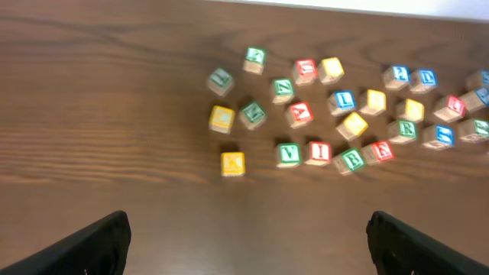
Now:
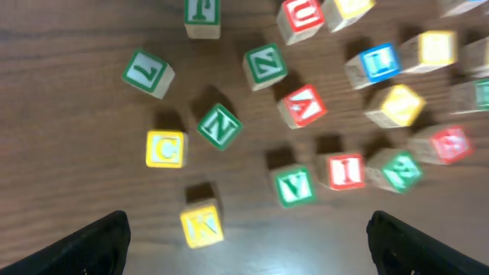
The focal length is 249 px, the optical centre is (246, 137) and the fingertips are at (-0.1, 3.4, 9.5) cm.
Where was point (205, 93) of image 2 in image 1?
[246, 98]
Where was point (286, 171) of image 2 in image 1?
[286, 144]
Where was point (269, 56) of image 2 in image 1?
[285, 83]
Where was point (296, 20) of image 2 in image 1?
[302, 69]
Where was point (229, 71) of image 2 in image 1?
[262, 90]
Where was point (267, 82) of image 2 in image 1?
[282, 97]
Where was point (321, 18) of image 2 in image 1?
[315, 73]
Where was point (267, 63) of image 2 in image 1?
[283, 86]
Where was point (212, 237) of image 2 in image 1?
[237, 170]
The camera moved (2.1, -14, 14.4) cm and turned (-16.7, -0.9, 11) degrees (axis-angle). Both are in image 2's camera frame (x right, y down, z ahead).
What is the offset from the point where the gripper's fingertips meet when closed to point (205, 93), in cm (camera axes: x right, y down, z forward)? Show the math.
Same point in image 1: (246, 98)
Lens distortion: small
With the camera's turn undone = (246, 98) rotated by (16.7, 0.9, -11) degrees = (235, 19)
Shift in y = 19 − 93 = -74 px
Pixels from centre = 19 − 137 = -118 px
Depth = (focal length × move down − pixels from centre × move ahead) / shift = (249 × (-14) − (-118) × 14.4) / (-74) = (-3486 − (-1699.2)) / (-74) = -1786.8 / (-74) = 24.1 cm
Right of the camera = (x − centre x) × depth / focal length = (205 − 246) × 24.1 / 249 = -4.0 cm
Down from the camera = (y − centre y) × depth / focal length = (93 − 137) × 24.1 / 249 = -4.3 cm
From the fingertips = (right, down, depth) − fingertips = (-4.0, -4.3, 24.1) − (-0.1, 3.4, 9.5) = (-3.9, -7.7, 14.6) cm
Would the fingertips close on that exact spot? no
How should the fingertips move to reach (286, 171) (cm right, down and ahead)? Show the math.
Same point in image 1: (286, 144)
Lens distortion: small
With the camera's turn undone = (286, 144) rotated by (16.7, 0.9, -11) degrees = (285, 62)
Shift in y = 62 − 171 = -109 px
Pixels from centre = 62 − 137 = -75 px
Depth = (focal length × move down − pixels from centre × move ahead) / shift = (249 × (-14) − (-75) × 14.4) / (-109) = (-3486 − (-1080)) / (-109) = -2406 / (-109) = 22.1 cm
Right of the camera = (x − centre x) × depth / focal length = (286 − 246) × 22.1 / 249 = 3.6 cm
Down from the camera = (y − centre y) × depth / focal length = (171 − 137) × 22.1 / 249 = 3.0 cm
From the fingertips = (right, down, depth) − fingertips = (3.6, 3.0, 22.1) − (-0.1, 3.4, 9.5) = (3.7, -0.4, 12.6) cm
Would the fingertips close on that exact spot? no
